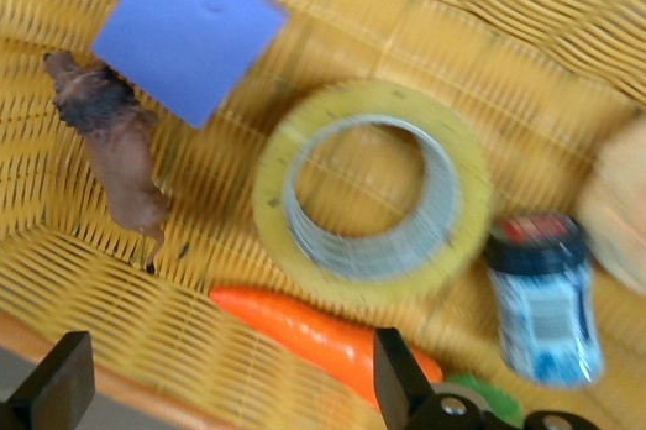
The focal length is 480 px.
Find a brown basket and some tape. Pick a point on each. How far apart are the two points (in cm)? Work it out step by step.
Brown basket: pixel (516, 17), depth ≈ 23.1 cm
Tape: pixel (402, 262), depth ≈ 24.2 cm
Offset across the image ≈ 13.2 cm
Depth offset = 24.2 − 23.1 = 1.1 cm
Distance = √(offset across the image² + depth offset²) = √(13.2² + 1.1²) = 13.2 cm
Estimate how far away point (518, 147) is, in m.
0.26
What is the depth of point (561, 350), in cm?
23.8
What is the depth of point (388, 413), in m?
0.13
